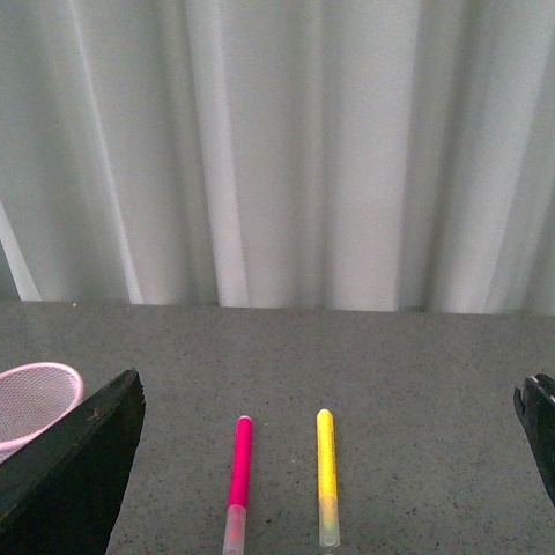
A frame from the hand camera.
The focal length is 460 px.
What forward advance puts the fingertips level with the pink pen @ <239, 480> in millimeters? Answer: 176
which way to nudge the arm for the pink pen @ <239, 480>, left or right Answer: left
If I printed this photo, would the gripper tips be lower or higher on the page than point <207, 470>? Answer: higher
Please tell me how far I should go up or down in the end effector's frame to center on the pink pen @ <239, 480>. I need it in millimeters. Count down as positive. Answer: +269
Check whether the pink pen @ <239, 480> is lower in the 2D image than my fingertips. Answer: yes
